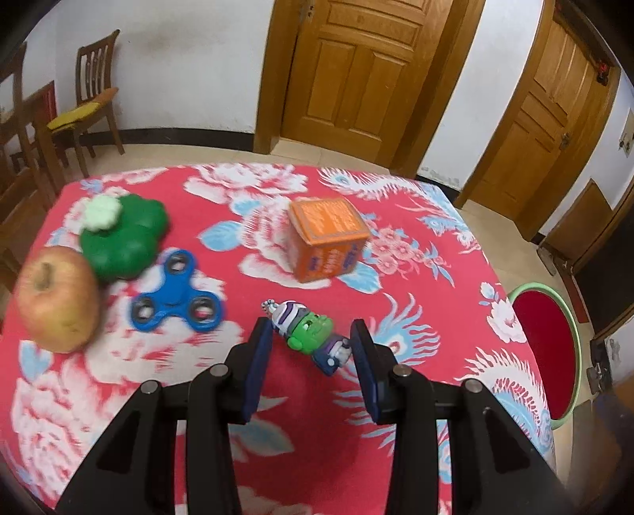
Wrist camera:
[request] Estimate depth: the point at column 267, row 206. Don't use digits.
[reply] Nine inches
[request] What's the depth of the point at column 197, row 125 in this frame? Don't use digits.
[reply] Forty-seven inches
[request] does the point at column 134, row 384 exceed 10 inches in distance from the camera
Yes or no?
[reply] No
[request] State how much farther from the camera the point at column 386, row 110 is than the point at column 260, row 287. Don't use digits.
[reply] Forty-two inches
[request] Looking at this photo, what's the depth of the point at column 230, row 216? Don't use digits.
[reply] Eight inches
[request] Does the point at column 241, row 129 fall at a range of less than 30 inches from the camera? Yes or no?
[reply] No
